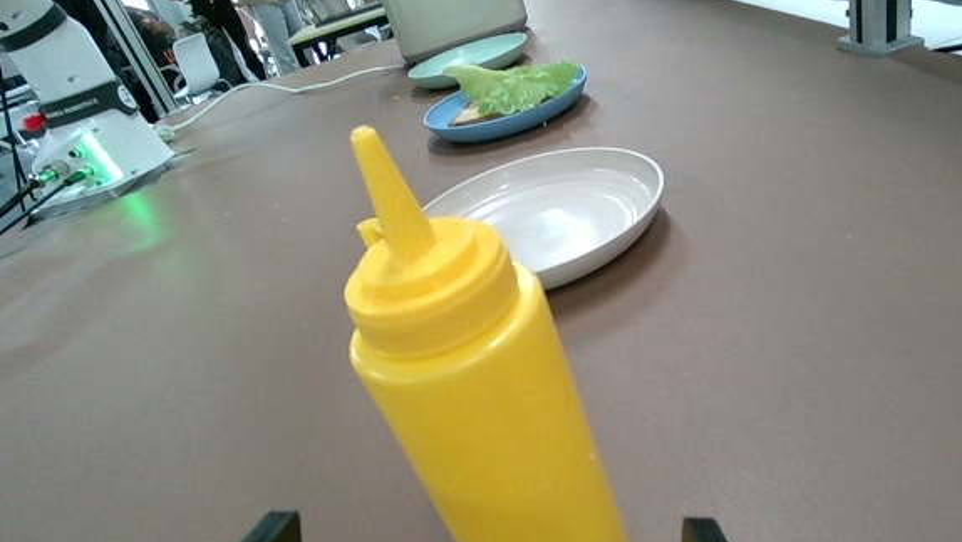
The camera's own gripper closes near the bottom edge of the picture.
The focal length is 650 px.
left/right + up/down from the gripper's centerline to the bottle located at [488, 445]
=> left 0.1 centimeters, up 2.8 centimeters
